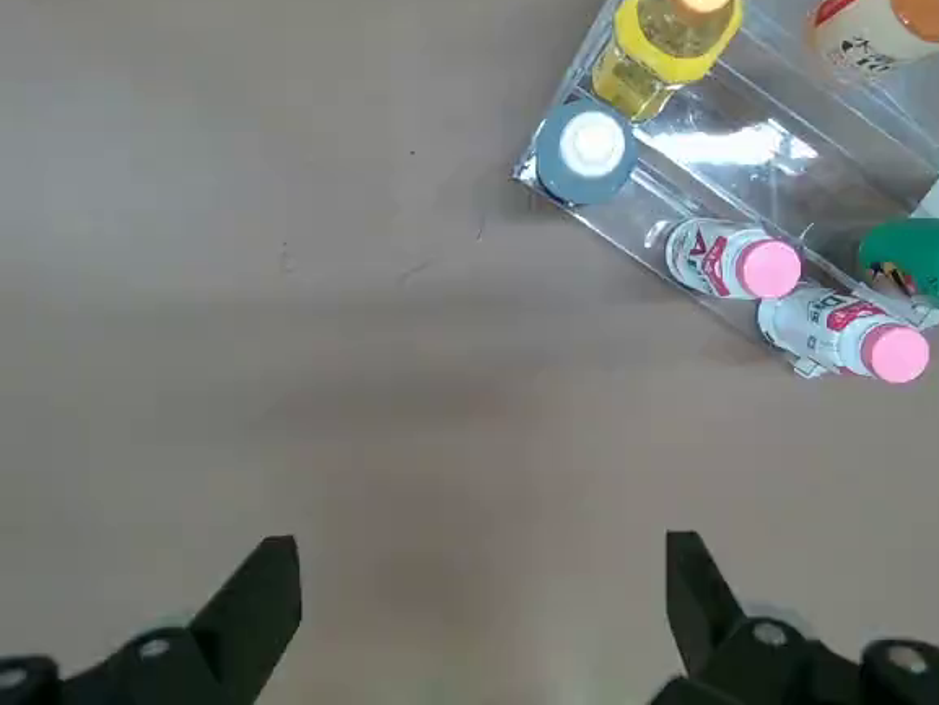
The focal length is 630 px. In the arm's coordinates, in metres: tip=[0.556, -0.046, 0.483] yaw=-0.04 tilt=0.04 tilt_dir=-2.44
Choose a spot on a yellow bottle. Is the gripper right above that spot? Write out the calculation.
Yellow bottle: at (677, 20)
Spot straight below the gripper: (531, 302)
Error right in the picture ≈ 0.080 m
Error up in the picture ≈ 0.175 m
Picture right, in the arm's axes = (cos(yaw), sin(yaw)) = (cos(-0.04), sin(-0.04)) = (0.999, -0.040)
Picture up, in the arm's axes = (-sin(yaw), cos(yaw)) = (0.040, 0.999)
Move = error right × picture right + error up × picture up = 0.080 × (0.999, -0.040) + 0.175 × (0.040, 0.999) = (0.087, 0.172) m
New position = tip + move = (0.556, -0.046) + (0.087, 0.172) = (0.643, 0.126) m
Distance to move = √(0.087² + 0.172²) = 0.193 m
Lined up (within 0.02 m)? 0.193 ≥ 0.02, so no
